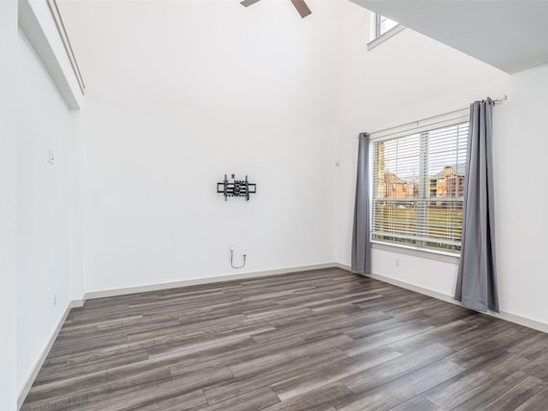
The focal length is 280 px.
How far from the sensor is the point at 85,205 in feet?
11.2

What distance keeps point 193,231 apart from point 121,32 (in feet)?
9.08

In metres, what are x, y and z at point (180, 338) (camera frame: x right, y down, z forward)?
(-0.86, 1.21, 2.48)

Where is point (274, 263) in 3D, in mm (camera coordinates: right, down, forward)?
(7, 999, 4779)

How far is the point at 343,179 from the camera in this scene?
5275 mm

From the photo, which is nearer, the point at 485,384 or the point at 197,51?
the point at 485,384

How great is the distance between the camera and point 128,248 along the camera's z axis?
12.0 feet

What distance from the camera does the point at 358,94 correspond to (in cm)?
494

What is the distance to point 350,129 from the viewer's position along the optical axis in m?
5.13

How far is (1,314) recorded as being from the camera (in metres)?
1.12

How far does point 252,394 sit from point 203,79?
3.92 meters

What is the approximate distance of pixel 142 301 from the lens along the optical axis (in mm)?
3374

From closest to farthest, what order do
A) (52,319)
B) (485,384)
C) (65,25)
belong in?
(485,384) → (52,319) → (65,25)

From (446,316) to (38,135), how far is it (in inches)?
168

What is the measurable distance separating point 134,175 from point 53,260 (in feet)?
5.05

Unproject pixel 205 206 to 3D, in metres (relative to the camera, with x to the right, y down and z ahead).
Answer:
(-1.05, 0.01, 4.16)

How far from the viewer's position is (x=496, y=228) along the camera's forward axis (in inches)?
126

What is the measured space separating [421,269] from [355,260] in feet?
3.62

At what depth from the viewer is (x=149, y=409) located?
160 centimetres

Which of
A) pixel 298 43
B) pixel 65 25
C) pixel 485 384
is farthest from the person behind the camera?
pixel 298 43

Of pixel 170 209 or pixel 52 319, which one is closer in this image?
pixel 52 319

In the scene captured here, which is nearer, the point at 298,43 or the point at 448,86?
the point at 448,86

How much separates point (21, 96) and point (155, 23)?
2.49m
